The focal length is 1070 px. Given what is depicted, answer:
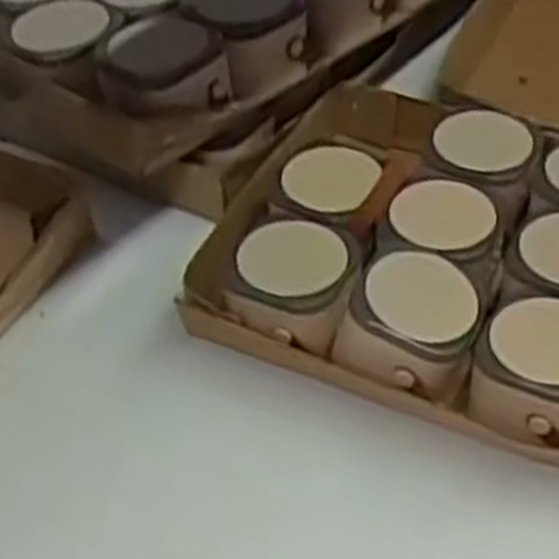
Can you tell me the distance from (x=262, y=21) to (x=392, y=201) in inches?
7.12

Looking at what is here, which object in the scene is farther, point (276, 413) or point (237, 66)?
point (237, 66)

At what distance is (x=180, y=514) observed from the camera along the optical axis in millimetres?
654

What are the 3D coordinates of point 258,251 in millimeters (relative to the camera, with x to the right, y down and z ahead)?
(-14, -19, 746)

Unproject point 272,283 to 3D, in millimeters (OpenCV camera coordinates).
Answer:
(-5, 3, 737)

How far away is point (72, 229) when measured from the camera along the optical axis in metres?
0.798

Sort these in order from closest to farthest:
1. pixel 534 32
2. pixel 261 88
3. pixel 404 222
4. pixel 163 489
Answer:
pixel 163 489 → pixel 404 222 → pixel 261 88 → pixel 534 32

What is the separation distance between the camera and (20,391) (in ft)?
2.322

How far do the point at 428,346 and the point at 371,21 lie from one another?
0.357 metres

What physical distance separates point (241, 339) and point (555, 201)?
0.259 meters

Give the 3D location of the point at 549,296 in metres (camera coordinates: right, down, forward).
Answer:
(0.185, 0.011, 0.725)

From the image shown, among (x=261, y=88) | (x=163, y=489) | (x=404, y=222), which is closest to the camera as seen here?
(x=163, y=489)

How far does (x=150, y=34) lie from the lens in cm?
84.0

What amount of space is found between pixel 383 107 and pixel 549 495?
39.1 centimetres

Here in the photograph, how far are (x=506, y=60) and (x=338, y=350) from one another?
0.549 meters

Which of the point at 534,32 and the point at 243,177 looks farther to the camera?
the point at 534,32

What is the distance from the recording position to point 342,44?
92.2 centimetres

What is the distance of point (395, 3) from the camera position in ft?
3.121

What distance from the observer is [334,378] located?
723 millimetres

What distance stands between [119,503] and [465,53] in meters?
0.686

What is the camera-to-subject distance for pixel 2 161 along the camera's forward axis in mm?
892

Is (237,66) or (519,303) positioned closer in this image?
(519,303)

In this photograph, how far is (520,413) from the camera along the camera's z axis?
0.682 meters
